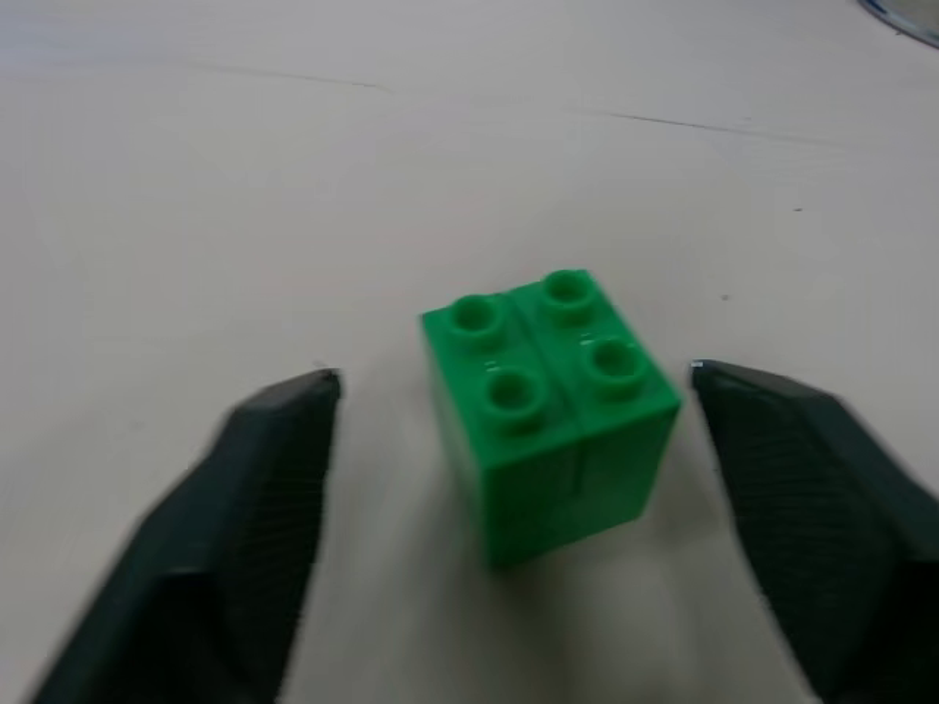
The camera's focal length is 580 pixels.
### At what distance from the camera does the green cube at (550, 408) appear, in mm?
Relative to the camera, the green cube at (550, 408) sits at a depth of 86 mm.

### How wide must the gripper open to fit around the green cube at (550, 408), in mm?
The real-world width of the green cube at (550, 408) is close to 32 mm.

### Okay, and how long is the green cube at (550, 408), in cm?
Measured end to end, the green cube at (550, 408) is approximately 4.7 cm.

